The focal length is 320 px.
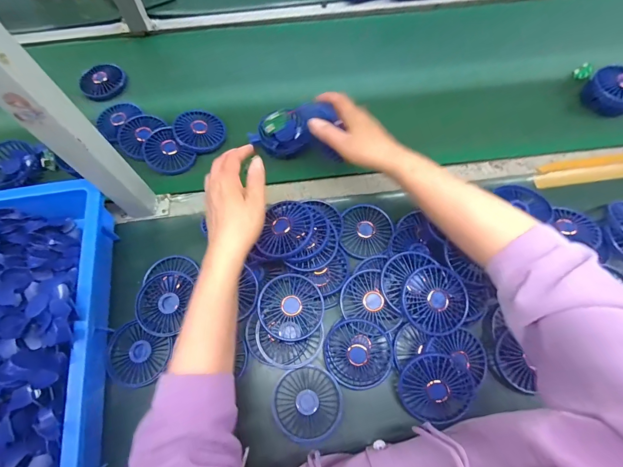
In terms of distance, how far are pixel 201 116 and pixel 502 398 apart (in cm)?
62.6

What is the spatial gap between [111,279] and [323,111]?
0.396 meters

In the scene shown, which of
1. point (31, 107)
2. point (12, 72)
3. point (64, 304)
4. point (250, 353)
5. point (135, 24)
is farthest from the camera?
point (135, 24)

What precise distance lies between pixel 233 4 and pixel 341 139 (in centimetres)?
52.3

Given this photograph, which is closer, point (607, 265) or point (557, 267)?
point (557, 267)

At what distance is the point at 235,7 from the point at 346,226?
57.1cm

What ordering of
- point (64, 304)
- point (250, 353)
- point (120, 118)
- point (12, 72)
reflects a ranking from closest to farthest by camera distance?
point (12, 72) < point (64, 304) < point (250, 353) < point (120, 118)

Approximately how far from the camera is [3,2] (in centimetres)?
72.2

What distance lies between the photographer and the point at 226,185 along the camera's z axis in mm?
349

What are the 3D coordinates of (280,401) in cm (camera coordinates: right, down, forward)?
(-4.0, 22.0, 40.8)

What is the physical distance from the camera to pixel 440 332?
1.328 feet

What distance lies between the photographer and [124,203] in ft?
1.490

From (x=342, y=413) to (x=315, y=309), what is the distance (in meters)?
0.133

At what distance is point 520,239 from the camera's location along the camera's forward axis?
33.4cm

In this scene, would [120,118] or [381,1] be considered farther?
[381,1]

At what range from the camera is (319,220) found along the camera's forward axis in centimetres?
45.6

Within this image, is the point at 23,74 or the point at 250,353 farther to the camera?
the point at 250,353

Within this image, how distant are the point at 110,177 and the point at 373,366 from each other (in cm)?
41.9

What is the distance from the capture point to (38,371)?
0.333 meters

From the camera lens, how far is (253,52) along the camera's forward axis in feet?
2.372

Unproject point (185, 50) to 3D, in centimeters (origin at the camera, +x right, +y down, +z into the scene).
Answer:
(-27.0, -38.8, 68.7)

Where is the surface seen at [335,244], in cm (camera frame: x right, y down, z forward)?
(3.3, 1.7, 45.2)

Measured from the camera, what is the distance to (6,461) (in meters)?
0.299
